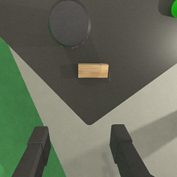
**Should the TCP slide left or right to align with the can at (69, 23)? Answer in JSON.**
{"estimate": "left"}

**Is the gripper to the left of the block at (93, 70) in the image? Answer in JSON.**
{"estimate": true}

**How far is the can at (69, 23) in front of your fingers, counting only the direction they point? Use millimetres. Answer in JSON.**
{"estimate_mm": 161}

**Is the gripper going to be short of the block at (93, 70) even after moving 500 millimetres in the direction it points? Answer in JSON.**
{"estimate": false}

